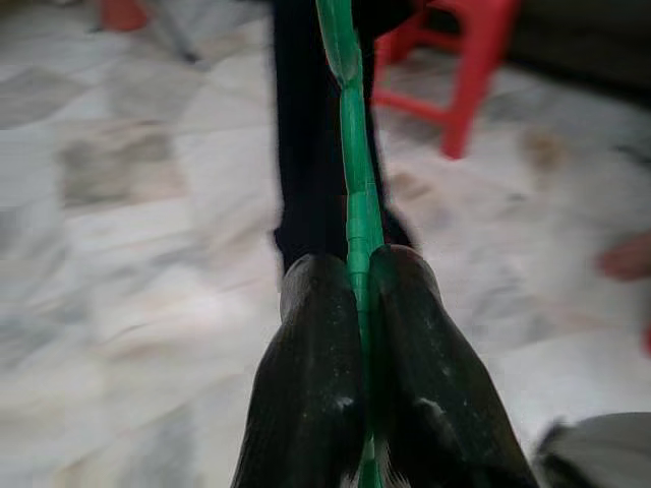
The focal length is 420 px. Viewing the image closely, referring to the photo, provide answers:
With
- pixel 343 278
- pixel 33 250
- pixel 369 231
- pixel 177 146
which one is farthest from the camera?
pixel 177 146

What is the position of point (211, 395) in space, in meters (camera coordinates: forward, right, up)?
(0.833, -0.245, -0.309)

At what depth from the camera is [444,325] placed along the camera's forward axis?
0.07m

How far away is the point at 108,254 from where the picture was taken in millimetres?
967

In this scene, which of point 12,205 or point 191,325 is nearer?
point 191,325

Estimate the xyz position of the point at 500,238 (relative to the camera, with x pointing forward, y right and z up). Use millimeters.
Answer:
(1028, 423, 14)

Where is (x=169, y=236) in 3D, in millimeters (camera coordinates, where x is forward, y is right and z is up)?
(991, -391, 18)

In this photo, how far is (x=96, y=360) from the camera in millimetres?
863

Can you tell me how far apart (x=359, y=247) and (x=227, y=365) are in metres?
0.83

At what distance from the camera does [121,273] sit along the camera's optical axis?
3.102 feet

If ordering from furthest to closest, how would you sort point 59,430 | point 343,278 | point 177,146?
point 177,146
point 59,430
point 343,278

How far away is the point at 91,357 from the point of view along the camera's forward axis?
34.08 inches

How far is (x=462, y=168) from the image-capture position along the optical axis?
114.6 centimetres

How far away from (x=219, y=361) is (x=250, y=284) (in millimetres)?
180

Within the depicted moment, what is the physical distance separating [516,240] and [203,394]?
0.81 meters

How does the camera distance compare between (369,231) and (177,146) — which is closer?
(369,231)

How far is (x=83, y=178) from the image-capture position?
1077 millimetres

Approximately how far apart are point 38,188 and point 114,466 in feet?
2.37

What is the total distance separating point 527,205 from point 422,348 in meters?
1.14

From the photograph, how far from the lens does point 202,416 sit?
0.82m

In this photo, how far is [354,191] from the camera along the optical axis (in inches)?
4.39

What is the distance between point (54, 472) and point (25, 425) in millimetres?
115

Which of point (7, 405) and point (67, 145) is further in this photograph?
point (67, 145)
